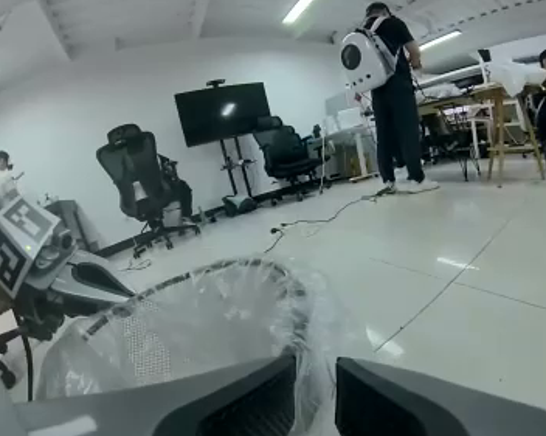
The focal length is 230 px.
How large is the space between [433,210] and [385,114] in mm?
909

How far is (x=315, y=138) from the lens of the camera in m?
3.419

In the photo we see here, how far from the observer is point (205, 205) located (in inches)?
130.51

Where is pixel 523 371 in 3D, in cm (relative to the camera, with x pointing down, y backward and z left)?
(23.1, -18.2, -37.8)

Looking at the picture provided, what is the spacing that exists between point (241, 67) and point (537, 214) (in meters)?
3.929

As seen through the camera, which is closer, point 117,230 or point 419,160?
point 419,160

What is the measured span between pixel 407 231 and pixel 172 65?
3.691 meters

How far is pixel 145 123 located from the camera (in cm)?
298.7

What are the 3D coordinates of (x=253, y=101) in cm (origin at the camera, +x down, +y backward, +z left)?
(-159.5, -314.5, 30.0)

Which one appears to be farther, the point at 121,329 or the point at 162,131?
the point at 162,131

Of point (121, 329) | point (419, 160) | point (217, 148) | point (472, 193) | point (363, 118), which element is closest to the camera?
point (121, 329)

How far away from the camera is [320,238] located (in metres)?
1.168

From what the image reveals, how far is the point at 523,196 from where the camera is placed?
881 mm

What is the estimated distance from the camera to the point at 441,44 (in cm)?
356.4

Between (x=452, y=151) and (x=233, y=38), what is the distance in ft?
13.227

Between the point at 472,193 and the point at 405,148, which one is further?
the point at 405,148

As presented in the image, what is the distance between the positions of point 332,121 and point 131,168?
8.115 ft

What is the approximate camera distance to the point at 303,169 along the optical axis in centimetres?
292.6

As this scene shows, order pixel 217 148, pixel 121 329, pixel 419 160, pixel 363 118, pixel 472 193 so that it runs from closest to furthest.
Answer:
1. pixel 121 329
2. pixel 472 193
3. pixel 419 160
4. pixel 363 118
5. pixel 217 148

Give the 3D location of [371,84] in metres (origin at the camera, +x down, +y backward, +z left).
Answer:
(-0.936, -1.422, -0.632)

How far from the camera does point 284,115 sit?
3.658 meters

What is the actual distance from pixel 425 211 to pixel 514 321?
94.6 cm

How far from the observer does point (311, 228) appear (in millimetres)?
1380
